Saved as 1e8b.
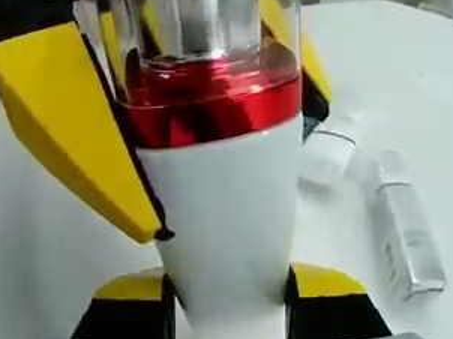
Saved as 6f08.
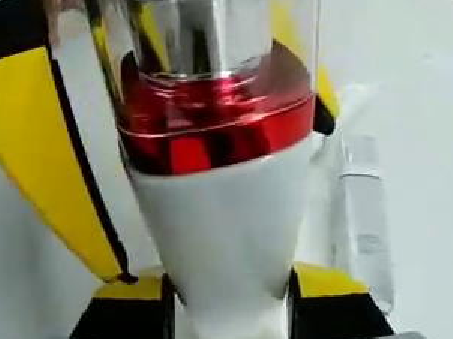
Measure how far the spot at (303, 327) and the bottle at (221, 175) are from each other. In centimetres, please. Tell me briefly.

approx 4.9 cm

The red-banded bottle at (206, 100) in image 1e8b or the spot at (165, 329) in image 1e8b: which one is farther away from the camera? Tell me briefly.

The spot at (165, 329) in image 1e8b, by depth.

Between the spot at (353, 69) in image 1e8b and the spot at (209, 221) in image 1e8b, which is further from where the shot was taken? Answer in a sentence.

The spot at (353, 69) in image 1e8b sits farther back.

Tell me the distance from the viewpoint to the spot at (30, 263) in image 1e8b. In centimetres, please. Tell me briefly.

About 19.6 cm from the camera.

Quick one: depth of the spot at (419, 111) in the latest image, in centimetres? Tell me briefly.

About 26.2 cm.

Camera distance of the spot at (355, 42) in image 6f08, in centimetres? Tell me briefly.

38.9 cm.

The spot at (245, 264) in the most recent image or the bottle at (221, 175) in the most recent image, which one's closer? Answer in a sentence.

That's the bottle at (221, 175) in the most recent image.

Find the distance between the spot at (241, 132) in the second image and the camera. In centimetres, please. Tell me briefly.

5.5 cm.

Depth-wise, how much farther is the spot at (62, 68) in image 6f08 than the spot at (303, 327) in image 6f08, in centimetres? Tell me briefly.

Roughly 32.1 cm.

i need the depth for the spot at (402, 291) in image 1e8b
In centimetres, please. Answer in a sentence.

The camera is 14.7 cm from the spot at (402, 291) in image 1e8b.

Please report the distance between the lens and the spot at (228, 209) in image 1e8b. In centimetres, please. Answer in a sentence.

It's about 6.9 cm away.

